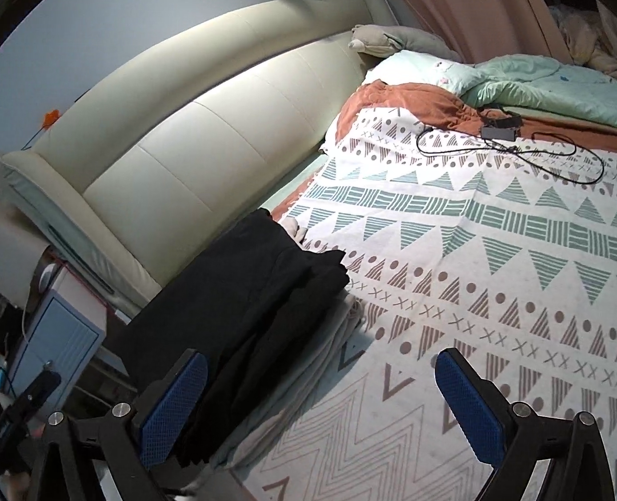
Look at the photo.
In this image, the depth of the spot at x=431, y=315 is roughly 0.298 m.
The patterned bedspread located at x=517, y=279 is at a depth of 0.266 m.
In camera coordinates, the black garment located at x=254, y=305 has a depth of 0.309 m.
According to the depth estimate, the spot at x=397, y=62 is 0.766 m from the camera.
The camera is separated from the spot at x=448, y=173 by 0.443 m.
